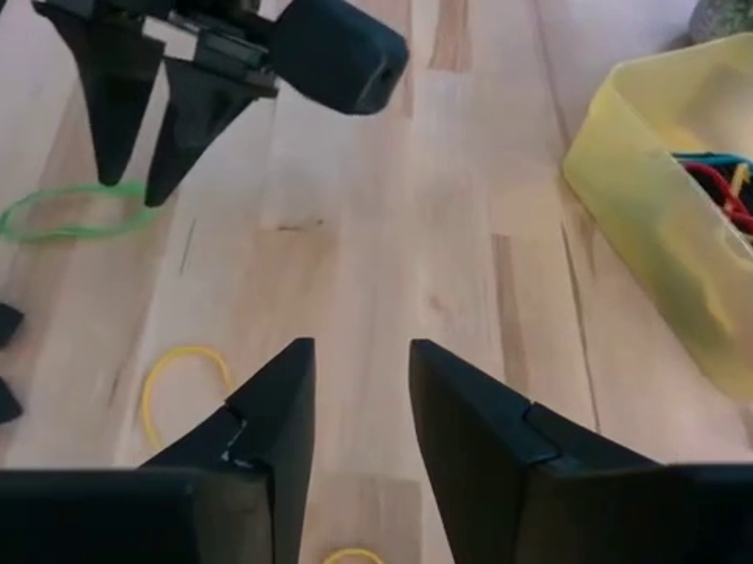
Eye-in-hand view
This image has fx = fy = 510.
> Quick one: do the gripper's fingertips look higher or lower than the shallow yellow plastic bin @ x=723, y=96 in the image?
lower
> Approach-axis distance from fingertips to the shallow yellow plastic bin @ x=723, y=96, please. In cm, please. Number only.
24.3
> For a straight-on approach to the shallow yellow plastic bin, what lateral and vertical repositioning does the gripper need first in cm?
right 24.0, up 5.2
